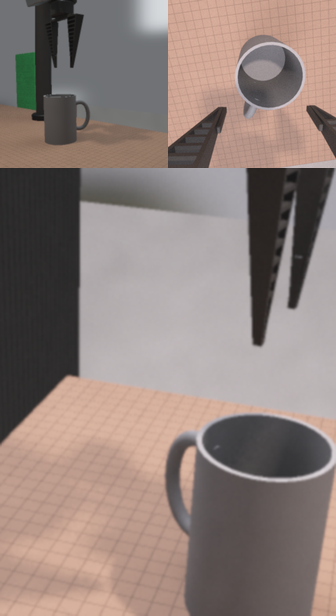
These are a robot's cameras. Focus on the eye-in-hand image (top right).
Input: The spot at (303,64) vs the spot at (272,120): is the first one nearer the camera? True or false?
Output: True.
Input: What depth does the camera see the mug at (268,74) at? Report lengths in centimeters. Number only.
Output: 32.0
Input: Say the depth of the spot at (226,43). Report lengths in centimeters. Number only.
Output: 30.7
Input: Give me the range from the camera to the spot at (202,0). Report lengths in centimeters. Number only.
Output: 28.6
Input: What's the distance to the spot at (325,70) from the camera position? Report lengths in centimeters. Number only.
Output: 32.4
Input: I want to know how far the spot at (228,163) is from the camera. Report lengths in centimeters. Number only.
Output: 38.1
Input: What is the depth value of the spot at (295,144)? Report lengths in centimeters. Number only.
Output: 37.0
